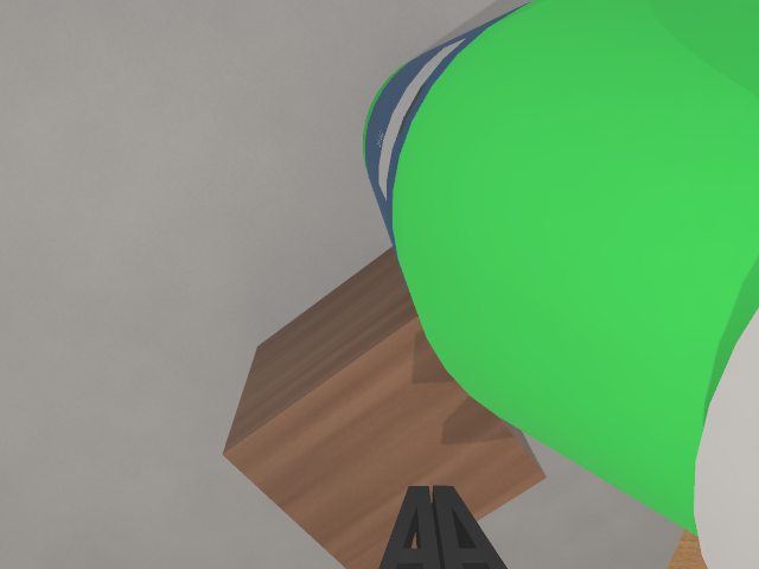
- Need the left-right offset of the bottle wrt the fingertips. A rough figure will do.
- right: 2 millimeters
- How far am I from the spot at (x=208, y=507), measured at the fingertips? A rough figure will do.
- 105 millimeters
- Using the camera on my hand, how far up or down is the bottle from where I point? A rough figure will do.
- up: 68 millimeters
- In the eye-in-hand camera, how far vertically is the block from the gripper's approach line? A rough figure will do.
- up: 7 millimeters
